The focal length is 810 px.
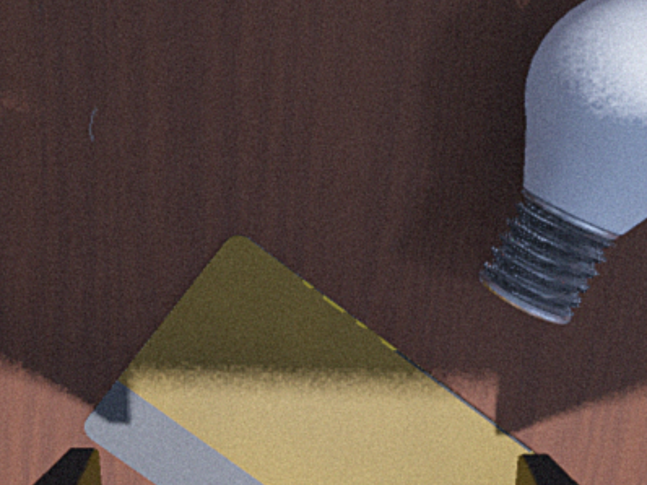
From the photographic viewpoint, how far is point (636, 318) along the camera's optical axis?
0.513 ft

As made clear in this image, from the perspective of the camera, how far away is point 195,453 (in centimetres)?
16.4

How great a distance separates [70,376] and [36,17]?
0.07m

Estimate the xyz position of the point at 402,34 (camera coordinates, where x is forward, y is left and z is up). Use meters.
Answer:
(0.142, -0.014, 0.036)

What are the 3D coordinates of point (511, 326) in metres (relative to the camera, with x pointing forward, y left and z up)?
(0.157, -0.036, -0.016)

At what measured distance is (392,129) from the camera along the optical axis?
0.481 feet

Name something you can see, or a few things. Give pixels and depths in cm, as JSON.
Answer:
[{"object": "bulb", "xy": [618, 132], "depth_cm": 11.6}, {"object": "card", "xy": [314, 441], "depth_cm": 16.3}]

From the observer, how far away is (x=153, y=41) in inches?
5.60

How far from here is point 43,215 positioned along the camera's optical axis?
0.497 feet

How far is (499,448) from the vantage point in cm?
16.3

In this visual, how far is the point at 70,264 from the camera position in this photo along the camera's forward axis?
0.15 metres

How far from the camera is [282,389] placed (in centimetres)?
16.0

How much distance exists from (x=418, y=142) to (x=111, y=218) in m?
0.06
